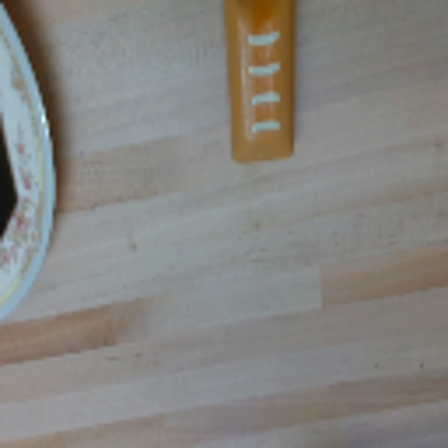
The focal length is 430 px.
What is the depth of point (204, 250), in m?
0.379
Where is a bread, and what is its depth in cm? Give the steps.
Location: (260, 78)
Edges: (229, 82), (292, 82)
Span in the image = 292 - 229 = 63 px
Actual span: about 4.5 cm
Depth = focal length * actual span / span in the image = 430 * 4.5 / 63 = 30.7 cm
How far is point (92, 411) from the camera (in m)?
0.445
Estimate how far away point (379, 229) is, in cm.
37.2
